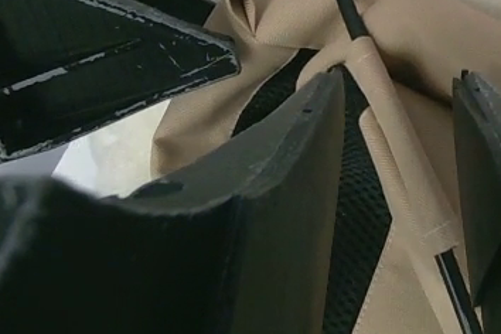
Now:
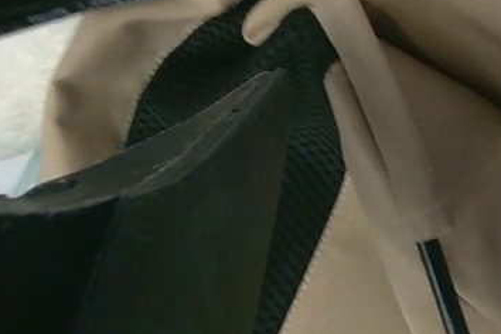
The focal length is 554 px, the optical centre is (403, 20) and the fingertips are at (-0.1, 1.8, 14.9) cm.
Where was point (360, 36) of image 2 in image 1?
[379, 82]
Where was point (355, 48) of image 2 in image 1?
[378, 95]
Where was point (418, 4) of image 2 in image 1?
[424, 52]
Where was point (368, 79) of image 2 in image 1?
[389, 121]
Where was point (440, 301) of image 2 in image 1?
[458, 308]
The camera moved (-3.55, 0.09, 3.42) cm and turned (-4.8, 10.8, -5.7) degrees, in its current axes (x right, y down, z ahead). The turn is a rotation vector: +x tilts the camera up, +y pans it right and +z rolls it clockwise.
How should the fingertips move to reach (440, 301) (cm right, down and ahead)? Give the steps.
Same point in image 1: (458, 308)
Lens distortion: small
Without the rotation = (458, 308) rotated by (4.8, -10.8, 5.7) degrees = (328, 251)
Parallax in x = 328 - 440 = -112 px
Pixels from centre = 328 - 403 = -75 px
Depth = (focal length * move right - pixels from centre * move ahead) / parallax = (554 * (-3.55) - (-75) * 3.42) / (-112) = (-1966.7 - (-256.5)) / (-112) = -1710.2 / (-112) = 15.3 cm
Right of the camera = (x - centre x) * depth / focal length = (440 - 403) * 15.3 / 554 = 1.0 cm
Down from the camera = (y - centre y) * depth / focal length = (301 - 20) * 15.3 / 554 = 7.8 cm
Offset = (right, down, depth) - fingertips = (1.0, 7.8, 15.3) - (-0.1, 1.8, 14.9) = (1.1, 6.0, 0.4) cm
Between the fingers? no
